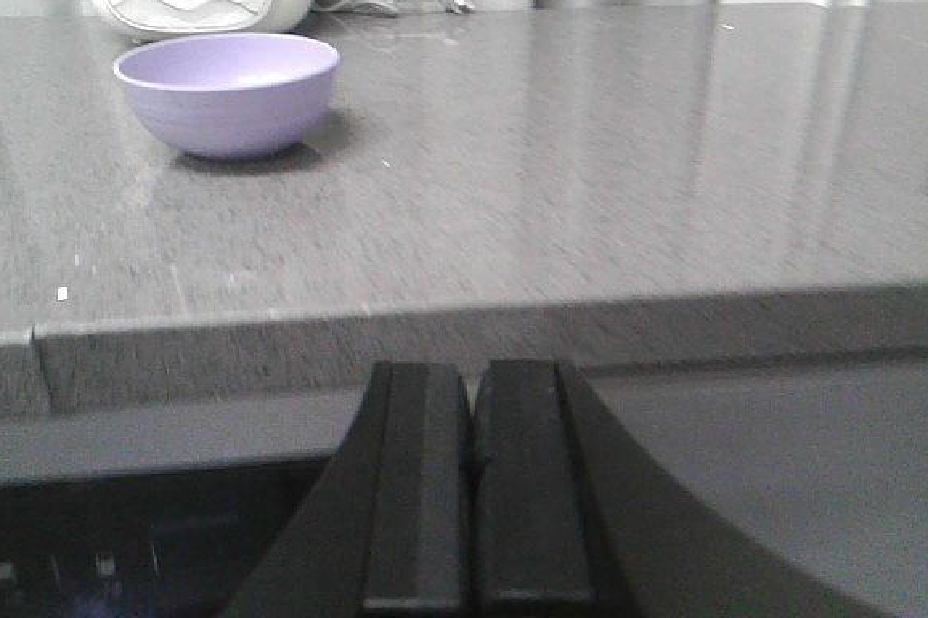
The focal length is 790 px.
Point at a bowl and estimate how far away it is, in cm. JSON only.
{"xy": [241, 95], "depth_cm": 44.6}
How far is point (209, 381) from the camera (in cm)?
34.8
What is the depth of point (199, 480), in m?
0.39
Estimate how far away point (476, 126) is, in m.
0.56
